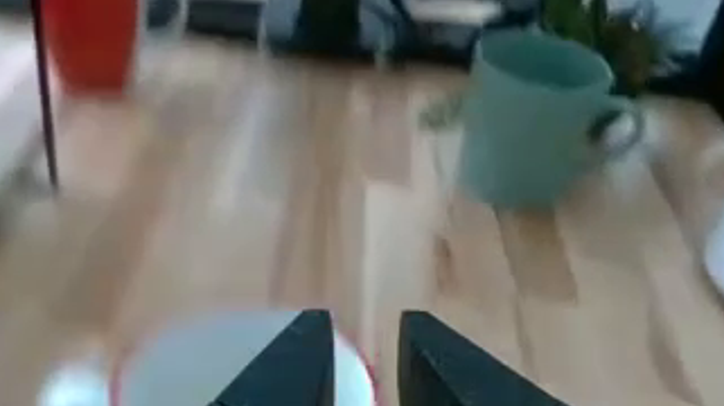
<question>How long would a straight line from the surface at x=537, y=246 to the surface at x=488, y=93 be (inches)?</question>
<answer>My estimate is 4.1 inches.</answer>
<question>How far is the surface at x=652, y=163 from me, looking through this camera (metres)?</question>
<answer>It's roughly 0.595 metres from the lens.</answer>
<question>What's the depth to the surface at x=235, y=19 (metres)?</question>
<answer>The surface at x=235, y=19 sits about 0.681 metres away.</answer>
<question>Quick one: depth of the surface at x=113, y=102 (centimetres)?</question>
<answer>The depth is 56.3 centimetres.</answer>
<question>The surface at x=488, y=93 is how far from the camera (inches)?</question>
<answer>Around 18.8 inches.</answer>
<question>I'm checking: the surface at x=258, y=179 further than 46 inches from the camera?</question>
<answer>No.</answer>
